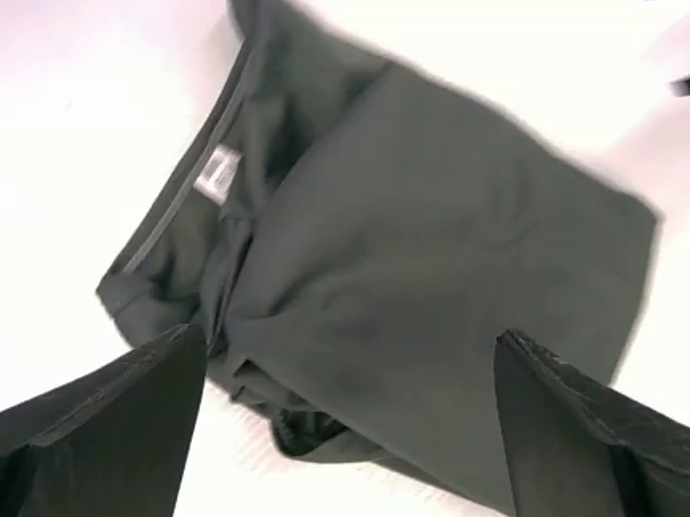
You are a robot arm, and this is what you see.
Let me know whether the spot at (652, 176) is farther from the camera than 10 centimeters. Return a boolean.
true
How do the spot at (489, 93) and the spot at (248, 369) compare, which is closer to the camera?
the spot at (248, 369)
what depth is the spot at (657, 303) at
around 31.6 centimeters
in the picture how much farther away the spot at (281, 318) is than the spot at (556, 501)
around 15.0 centimeters
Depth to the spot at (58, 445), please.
around 8.2 centimeters
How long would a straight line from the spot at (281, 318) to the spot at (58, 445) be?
around 16.5 centimeters
